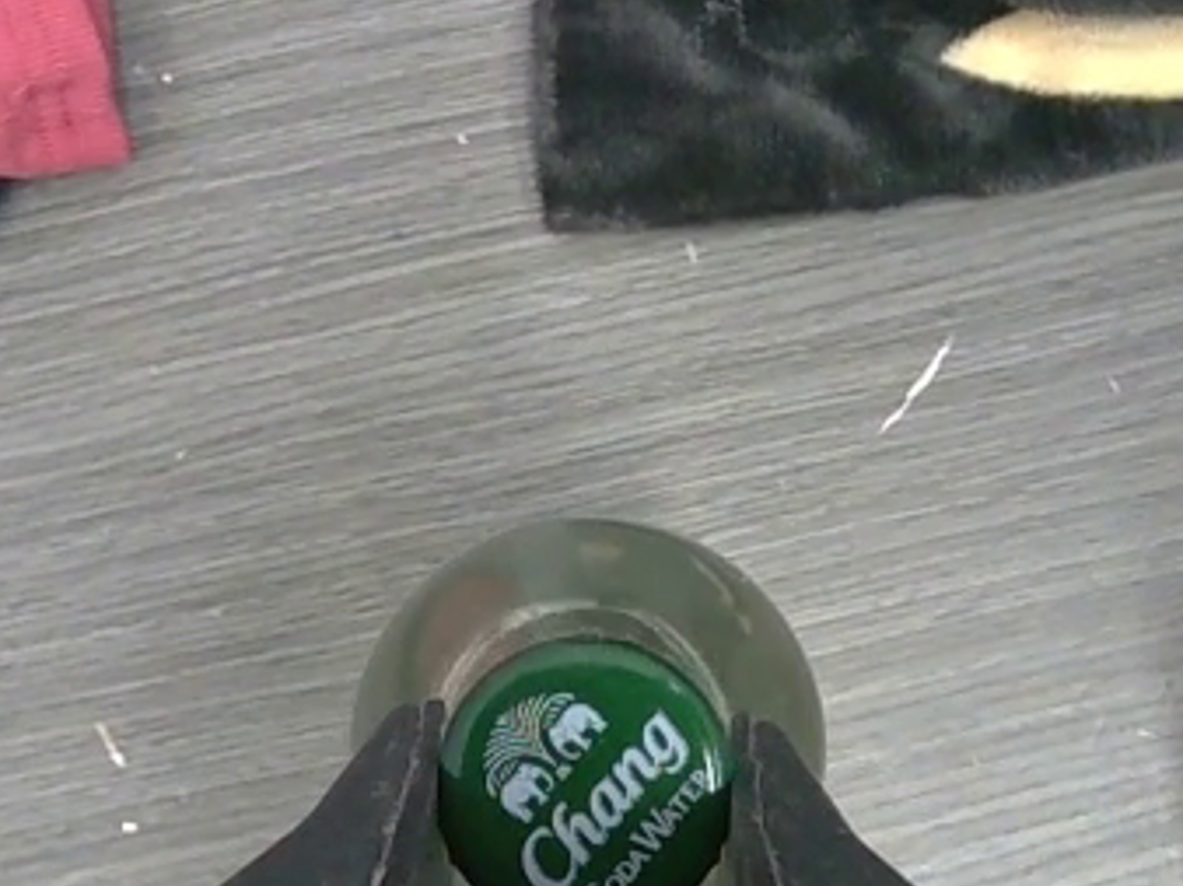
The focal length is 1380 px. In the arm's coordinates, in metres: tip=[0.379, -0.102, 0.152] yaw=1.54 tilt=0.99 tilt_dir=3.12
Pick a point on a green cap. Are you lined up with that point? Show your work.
Green cap: pixel (586, 761)
Spot straight below the gripper: (579, 747)
Gap right in the image: about 0.001 m
Gap up in the image: about -0.001 m
Image right, in the arm's axes = (cos(yaw), sin(yaw)) = (cos(1.54), sin(1.54)) = (0.031, 1.000)
Image up, in the arm's axes = (-sin(yaw), cos(yaw)) = (-1.000, 0.031)
Move = gap right * image right + gap up * image up = 0.001 * (0.031, 1.000) + (-0.001) * (-1.000, 0.031) = (0.001, 0.001) m
New position = tip + move = (0.379, -0.102) + (0.001, 0.001) = (0.380, -0.101) m
Distance to move = sqrt(0.001^2 + 0.001^2) = 0.001 m
Lined up (within 0.02 m)? 0.001 < 0.02, so yes
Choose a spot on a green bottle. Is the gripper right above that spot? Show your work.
Green bottle: pixel (593, 653)
Spot straight below the gripper: (579, 747)
Gap right in the image: about 0.002 m
Gap up in the image: about 0.009 m
Image right, in the arm's axes = (cos(yaw), sin(yaw)) = (cos(1.54), sin(1.54)) = (0.031, 1.000)
Image up, in the arm's axes = (-sin(yaw), cos(yaw)) = (-1.000, 0.031)
Move = gap right * image right + gap up * image up = 0.002 * (0.031, 1.000) + 0.009 * (-1.000, 0.031) = (-0.009, 0.002) m
New position = tip + move = (0.379, -0.102) + (-0.009, 0.002) = (0.370, -0.100) m
Distance to move = sqrt((-0.009)^2 + 0.002^2) = 0.009 m
Lined up (within 0.02 m)? 0.009 < 0.02, so yes
